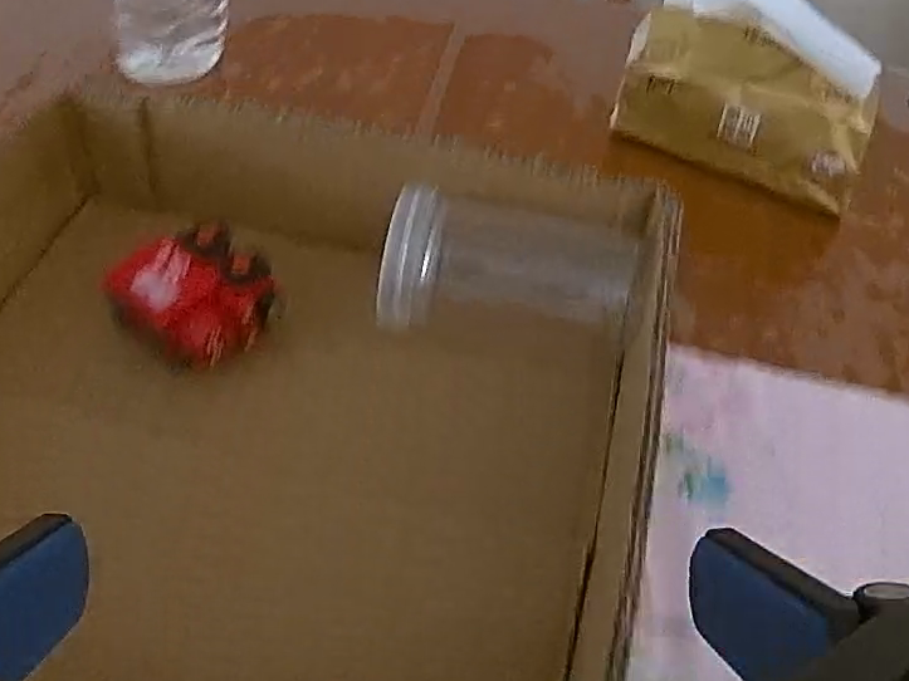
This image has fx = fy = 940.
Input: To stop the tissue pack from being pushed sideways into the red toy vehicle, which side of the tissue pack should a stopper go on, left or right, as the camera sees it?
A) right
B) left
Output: B
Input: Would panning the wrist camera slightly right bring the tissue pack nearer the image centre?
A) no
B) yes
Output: B
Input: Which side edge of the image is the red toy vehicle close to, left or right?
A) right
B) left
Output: B
